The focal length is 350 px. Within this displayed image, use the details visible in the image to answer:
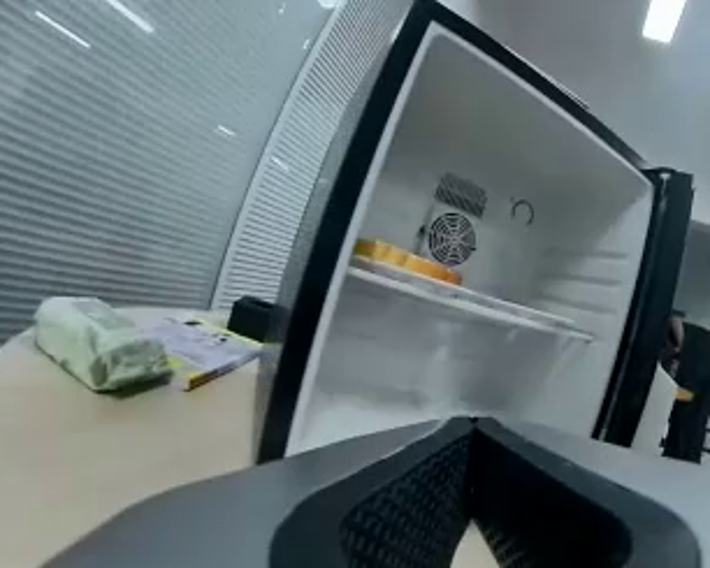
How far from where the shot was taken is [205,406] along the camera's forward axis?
1.497ft

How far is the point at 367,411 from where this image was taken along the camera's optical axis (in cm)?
44.1

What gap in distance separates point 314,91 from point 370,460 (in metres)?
1.300

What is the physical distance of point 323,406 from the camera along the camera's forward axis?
16.61 inches

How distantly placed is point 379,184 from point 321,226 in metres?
0.241

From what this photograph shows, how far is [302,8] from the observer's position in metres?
0.983

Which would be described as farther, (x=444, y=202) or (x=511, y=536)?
(x=444, y=202)

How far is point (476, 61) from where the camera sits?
28.6 centimetres

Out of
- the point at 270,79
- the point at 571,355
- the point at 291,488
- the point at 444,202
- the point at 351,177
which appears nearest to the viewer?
the point at 291,488

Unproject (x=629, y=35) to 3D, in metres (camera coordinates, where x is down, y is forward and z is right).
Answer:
(-1.961, 1.755, 1.996)

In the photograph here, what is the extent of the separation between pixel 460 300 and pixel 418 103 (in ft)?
0.809

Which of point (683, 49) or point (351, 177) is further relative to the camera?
point (683, 49)

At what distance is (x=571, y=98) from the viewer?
0.308 metres

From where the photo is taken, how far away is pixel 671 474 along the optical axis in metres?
0.056

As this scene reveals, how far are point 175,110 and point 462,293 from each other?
868mm

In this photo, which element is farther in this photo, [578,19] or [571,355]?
[578,19]

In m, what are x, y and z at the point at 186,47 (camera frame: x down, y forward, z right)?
(-0.561, 0.779, -0.452)

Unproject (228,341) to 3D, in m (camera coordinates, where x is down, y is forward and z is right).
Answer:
(0.108, 0.682, -0.238)

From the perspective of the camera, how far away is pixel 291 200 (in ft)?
4.134

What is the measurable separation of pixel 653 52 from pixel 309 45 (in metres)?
2.775

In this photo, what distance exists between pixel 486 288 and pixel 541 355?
0.468 ft

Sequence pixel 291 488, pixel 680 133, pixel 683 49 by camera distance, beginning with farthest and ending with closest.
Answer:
1. pixel 680 133
2. pixel 683 49
3. pixel 291 488

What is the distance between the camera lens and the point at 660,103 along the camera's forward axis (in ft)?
6.576
